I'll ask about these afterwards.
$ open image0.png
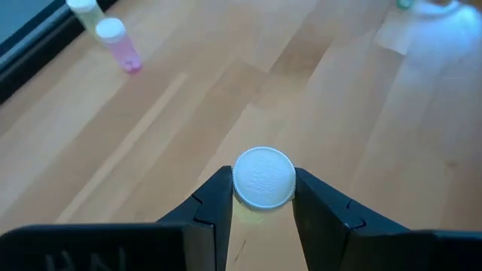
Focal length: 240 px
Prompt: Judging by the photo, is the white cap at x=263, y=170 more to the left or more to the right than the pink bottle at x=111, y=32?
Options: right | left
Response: right

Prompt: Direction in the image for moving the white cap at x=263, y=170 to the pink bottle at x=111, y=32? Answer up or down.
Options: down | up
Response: up

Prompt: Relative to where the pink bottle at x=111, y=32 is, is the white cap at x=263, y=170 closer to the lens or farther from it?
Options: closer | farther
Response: closer

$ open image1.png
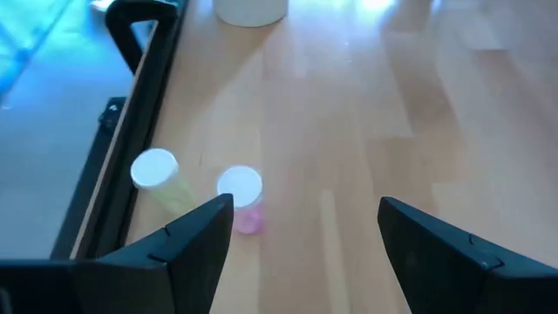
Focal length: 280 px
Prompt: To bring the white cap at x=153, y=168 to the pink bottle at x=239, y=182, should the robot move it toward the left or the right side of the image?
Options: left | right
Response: right

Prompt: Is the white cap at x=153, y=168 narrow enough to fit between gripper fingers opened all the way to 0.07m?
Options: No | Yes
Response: Yes

